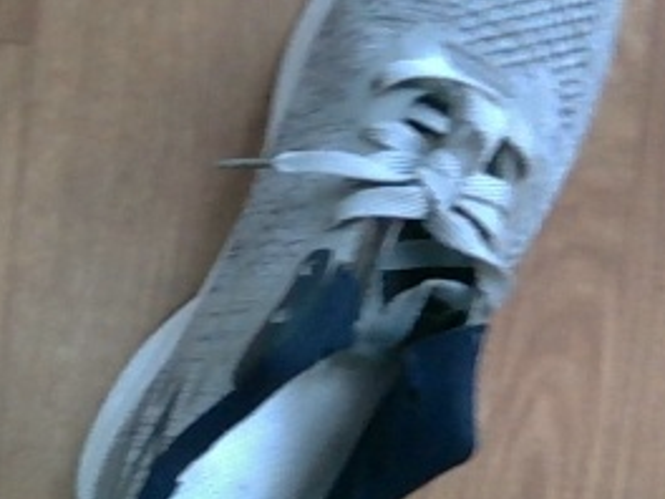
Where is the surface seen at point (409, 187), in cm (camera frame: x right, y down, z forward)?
(1.8, -1.5, 24.2)

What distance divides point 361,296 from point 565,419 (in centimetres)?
14.2

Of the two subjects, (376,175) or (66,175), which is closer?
(376,175)

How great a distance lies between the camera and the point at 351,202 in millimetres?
244

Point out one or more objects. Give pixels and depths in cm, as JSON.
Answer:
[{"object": "sneaker", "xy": [374, 250], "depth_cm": 24.7}]

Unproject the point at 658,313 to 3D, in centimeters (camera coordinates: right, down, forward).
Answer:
(11.3, 2.2, 35.8)

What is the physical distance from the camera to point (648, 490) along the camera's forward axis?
364 millimetres

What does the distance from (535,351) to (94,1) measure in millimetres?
192

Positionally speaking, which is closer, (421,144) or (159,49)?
(421,144)

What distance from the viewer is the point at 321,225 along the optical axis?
250mm

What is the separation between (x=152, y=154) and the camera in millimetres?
334

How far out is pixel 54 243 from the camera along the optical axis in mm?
334

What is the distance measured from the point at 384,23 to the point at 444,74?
0.089 feet

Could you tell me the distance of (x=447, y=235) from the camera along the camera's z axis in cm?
24.1

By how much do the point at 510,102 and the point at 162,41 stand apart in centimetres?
12.3

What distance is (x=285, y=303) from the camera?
0.24 meters

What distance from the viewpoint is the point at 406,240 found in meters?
0.26
